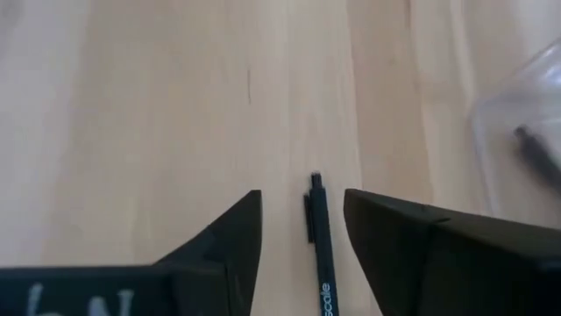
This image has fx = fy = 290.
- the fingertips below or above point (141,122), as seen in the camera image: Below.
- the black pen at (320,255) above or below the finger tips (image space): Below.
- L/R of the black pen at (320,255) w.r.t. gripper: Right.
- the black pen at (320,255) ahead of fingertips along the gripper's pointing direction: 1.9in.
